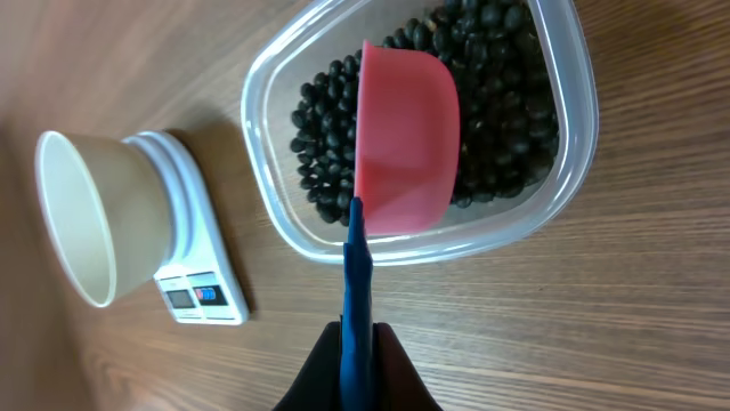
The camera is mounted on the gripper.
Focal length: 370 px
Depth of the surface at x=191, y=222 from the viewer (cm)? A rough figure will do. 36 centimetres
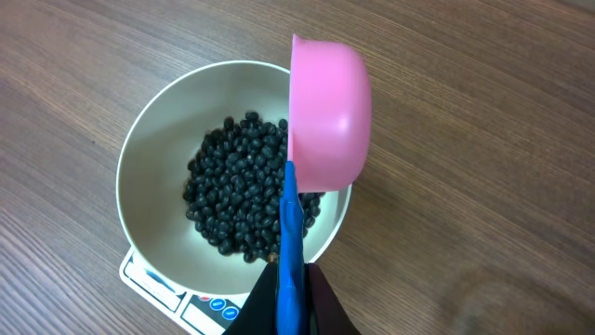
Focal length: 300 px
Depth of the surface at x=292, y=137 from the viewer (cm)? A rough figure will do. 13 centimetres
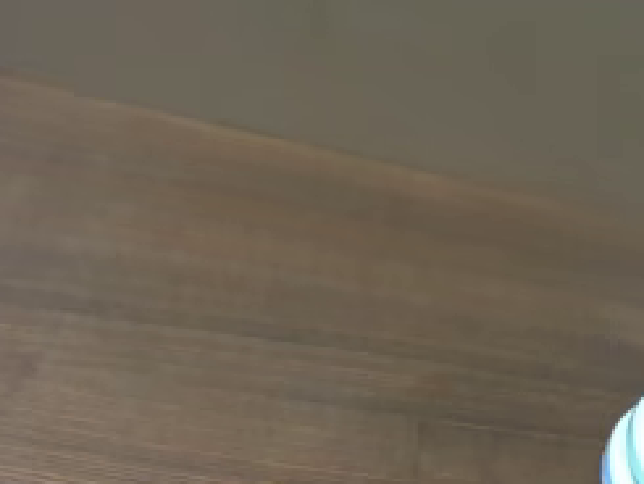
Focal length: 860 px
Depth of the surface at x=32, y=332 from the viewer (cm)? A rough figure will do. 38 centimetres
